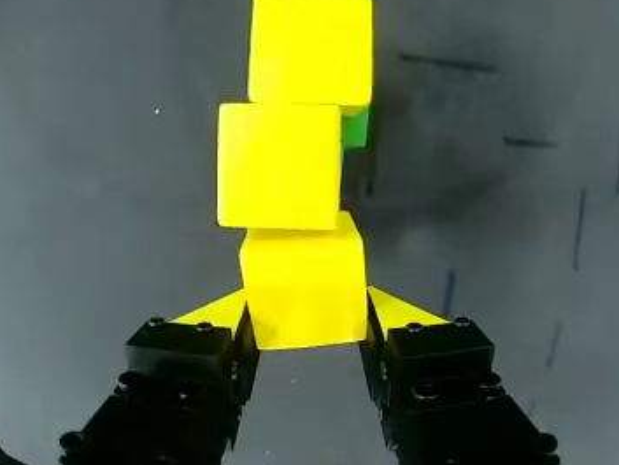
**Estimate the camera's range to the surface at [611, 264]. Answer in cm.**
18.3 centimetres

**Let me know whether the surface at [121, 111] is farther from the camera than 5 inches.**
Yes

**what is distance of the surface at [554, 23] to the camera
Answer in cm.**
15.2 centimetres

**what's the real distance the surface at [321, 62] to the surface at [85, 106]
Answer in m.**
0.159 metres

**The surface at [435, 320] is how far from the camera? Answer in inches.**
3.3 inches

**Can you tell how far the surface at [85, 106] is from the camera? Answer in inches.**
6.7 inches

